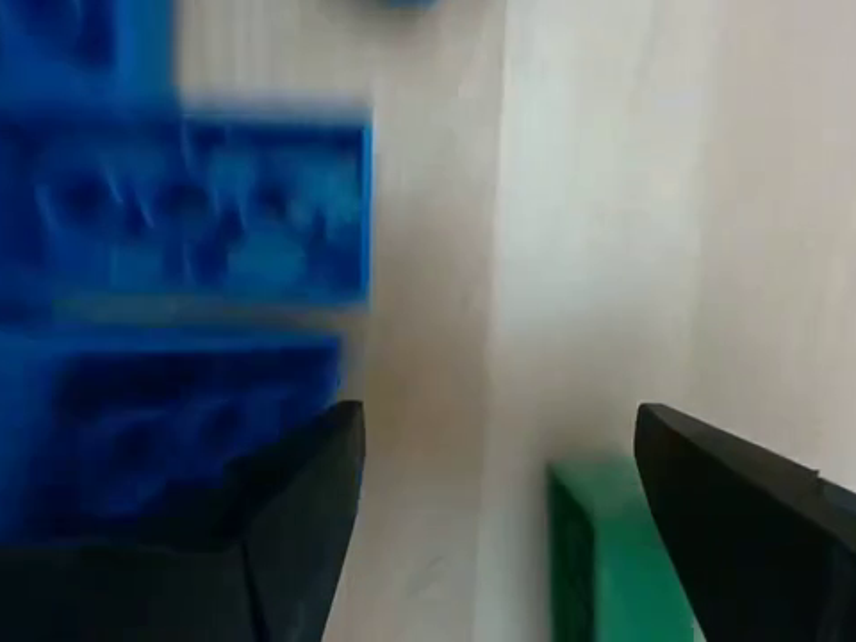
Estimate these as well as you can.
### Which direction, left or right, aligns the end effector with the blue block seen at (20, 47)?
left

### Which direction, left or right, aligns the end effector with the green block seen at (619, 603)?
right

